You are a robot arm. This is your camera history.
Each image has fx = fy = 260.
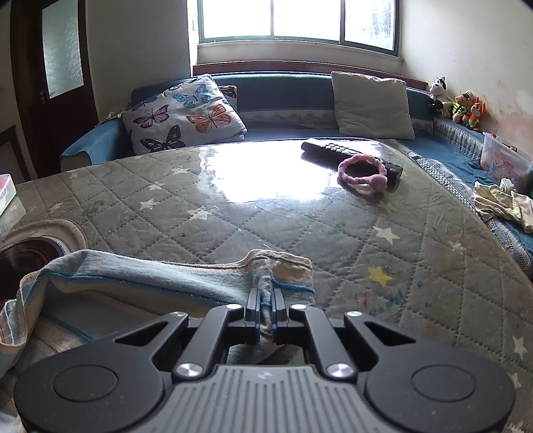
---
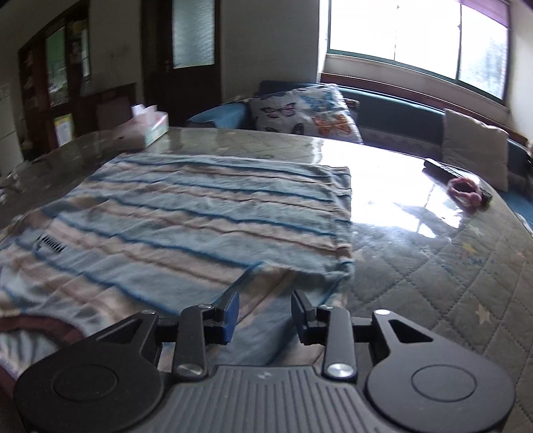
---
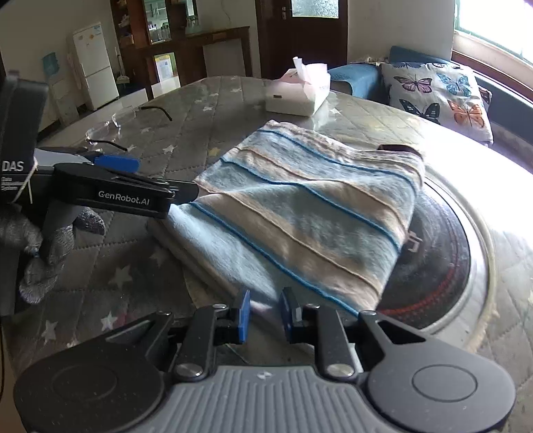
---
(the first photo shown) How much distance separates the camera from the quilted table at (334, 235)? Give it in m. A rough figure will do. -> 0.24m.
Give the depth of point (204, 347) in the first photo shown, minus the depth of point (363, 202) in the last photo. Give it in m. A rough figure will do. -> -0.13m.
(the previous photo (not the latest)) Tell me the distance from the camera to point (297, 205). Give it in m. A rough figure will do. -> 0.30m.
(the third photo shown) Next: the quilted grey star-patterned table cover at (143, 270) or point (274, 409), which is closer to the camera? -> Point (274, 409).
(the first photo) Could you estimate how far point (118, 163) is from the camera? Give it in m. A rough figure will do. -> 0.41m.
